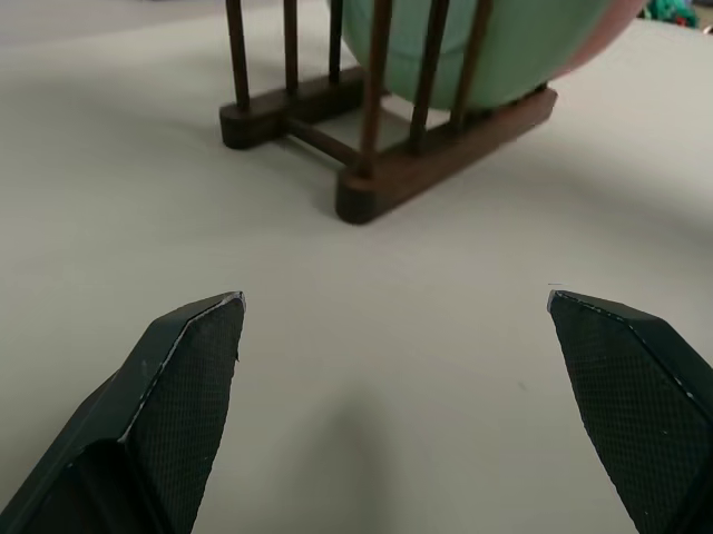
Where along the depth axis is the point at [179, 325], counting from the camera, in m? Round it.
0.07 m
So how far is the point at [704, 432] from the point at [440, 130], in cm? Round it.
22 cm
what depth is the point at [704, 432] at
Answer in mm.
58 mm
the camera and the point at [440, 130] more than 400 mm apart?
Nope
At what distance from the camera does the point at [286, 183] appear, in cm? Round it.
24 cm
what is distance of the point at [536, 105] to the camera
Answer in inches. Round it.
12 in
